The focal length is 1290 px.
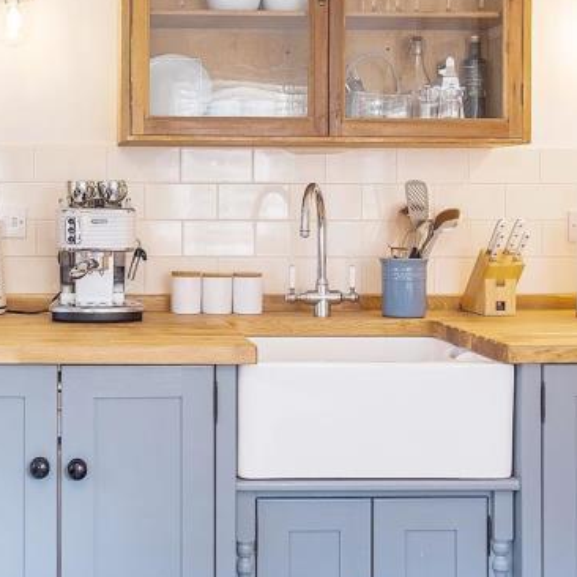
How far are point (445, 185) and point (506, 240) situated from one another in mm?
221

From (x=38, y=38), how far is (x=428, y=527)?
5.40 feet

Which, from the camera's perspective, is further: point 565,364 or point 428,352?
point 428,352

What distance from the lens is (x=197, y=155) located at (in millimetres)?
3363

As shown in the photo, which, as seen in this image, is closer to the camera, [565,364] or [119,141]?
[565,364]

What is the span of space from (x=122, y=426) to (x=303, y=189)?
107cm

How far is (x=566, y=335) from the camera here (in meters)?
2.66

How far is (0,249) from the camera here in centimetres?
330

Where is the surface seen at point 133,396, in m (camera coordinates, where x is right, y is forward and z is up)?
(-0.30, 2.52, -0.21)

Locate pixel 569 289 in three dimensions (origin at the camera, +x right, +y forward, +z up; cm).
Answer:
(75, 339, 0)

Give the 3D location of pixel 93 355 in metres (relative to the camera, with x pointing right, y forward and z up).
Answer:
(-0.37, 2.49, -0.13)

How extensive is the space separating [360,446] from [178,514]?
0.38 meters

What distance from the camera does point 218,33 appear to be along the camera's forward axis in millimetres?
3091

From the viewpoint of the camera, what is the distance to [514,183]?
3.39m

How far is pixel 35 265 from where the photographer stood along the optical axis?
3.37 metres

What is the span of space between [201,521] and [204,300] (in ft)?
2.93

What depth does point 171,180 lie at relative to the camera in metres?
3.37

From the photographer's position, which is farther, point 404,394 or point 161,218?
point 161,218

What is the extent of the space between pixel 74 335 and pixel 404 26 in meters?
1.10

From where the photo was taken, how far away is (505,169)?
339 centimetres

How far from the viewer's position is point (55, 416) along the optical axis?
2508 millimetres
